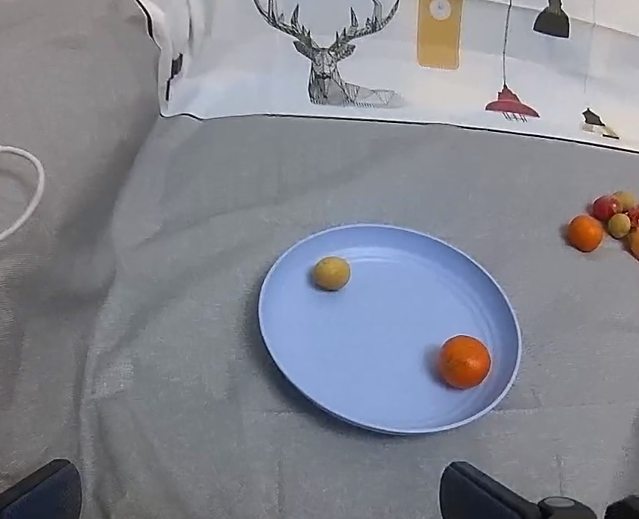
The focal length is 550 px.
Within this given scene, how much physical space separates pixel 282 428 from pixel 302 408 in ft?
0.063

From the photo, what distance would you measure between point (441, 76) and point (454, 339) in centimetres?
45.8

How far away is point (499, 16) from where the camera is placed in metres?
0.687

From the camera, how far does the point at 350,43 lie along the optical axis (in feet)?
2.299

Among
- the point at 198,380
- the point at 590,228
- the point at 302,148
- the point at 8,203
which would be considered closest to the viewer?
the point at 8,203

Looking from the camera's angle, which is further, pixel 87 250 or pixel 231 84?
pixel 231 84

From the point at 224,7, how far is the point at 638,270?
57.7cm

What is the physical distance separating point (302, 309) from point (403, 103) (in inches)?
15.11

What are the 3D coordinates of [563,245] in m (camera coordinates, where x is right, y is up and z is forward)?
(0.244, 0.019, 0.514)

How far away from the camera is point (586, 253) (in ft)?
1.674

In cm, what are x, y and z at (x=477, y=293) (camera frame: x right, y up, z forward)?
(12.9, -2.6, 43.5)

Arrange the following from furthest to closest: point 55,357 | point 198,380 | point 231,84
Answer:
point 231,84, point 198,380, point 55,357

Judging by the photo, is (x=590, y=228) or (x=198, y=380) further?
(x=590, y=228)

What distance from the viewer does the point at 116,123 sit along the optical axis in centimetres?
41.2

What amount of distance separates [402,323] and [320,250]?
9.0 centimetres

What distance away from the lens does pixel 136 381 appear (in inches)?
14.07

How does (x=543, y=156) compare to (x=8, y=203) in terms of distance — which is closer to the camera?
(x=8, y=203)

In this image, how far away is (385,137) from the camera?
620 mm

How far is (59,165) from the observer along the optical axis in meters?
0.328

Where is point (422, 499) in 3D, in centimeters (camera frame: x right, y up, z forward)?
(6.8, -14.9, 32.0)

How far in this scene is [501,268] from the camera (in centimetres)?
48.2

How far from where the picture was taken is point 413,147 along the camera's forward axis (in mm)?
610

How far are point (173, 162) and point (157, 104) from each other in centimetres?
7.9
